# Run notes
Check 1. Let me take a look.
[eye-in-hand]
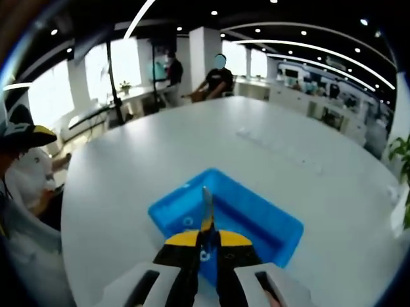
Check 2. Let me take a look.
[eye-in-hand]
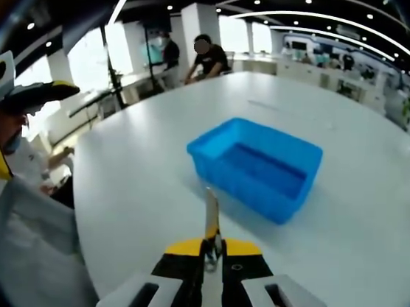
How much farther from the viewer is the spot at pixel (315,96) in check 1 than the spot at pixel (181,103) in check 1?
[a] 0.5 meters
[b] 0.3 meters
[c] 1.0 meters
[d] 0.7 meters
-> [c] 1.0 meters
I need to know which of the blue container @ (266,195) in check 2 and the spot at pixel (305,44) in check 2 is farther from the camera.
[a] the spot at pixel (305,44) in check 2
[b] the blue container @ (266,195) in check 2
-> [a] the spot at pixel (305,44) in check 2
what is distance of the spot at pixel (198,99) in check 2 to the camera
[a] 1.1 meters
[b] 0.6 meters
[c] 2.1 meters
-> [b] 0.6 meters
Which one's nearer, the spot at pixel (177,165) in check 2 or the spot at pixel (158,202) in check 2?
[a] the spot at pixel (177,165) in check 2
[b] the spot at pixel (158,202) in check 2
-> [b] the spot at pixel (158,202) in check 2
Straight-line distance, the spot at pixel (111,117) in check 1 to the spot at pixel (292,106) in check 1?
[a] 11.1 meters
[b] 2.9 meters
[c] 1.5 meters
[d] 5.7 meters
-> [b] 2.9 meters
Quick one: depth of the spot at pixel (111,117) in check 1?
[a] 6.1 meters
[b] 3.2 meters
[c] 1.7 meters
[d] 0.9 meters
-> [c] 1.7 meters
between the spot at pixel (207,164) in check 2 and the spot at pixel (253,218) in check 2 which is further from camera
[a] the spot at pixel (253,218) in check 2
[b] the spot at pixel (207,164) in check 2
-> [b] the spot at pixel (207,164) in check 2
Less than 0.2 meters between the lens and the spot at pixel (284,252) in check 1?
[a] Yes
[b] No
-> [a] Yes
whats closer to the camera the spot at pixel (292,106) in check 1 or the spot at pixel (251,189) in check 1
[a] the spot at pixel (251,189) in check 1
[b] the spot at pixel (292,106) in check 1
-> [a] the spot at pixel (251,189) in check 1
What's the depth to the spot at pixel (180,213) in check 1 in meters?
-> 0.2 meters.
